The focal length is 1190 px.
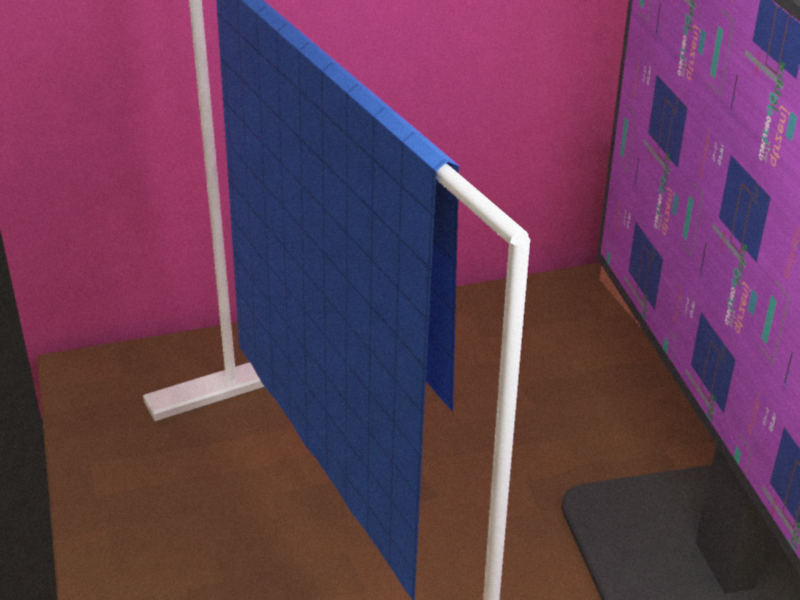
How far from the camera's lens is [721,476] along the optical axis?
2.903 feet

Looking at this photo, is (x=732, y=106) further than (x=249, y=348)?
No

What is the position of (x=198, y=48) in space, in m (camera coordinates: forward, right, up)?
(0.916, -0.155, 0.194)

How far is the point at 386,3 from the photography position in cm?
107.4

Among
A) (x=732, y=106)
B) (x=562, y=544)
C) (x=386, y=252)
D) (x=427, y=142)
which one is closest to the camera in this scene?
(x=427, y=142)

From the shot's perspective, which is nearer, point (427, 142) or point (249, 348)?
point (427, 142)

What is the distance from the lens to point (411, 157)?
0.621 m

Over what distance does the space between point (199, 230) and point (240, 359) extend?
0.131 meters

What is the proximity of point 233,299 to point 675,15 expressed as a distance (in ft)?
1.804

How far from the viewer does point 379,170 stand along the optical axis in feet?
2.166

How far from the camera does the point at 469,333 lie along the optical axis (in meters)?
1.188

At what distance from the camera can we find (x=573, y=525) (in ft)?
3.153

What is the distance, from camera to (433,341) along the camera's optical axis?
2.287ft

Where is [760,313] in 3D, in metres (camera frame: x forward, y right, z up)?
(0.774, 0.235, -0.009)

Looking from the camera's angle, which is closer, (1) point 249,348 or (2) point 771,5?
(2) point 771,5

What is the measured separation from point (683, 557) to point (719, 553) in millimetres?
37

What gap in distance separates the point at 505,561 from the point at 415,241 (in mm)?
390

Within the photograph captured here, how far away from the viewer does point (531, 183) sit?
1.233m

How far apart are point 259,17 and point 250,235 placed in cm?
18.8

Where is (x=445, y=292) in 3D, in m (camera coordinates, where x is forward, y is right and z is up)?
(0.663, 0.025, 0.004)

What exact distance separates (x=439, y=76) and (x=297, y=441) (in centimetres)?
37.0

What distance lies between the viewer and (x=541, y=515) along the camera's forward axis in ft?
3.225

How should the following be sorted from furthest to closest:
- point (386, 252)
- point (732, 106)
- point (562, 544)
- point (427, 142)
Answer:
point (562, 544) > point (732, 106) > point (386, 252) > point (427, 142)
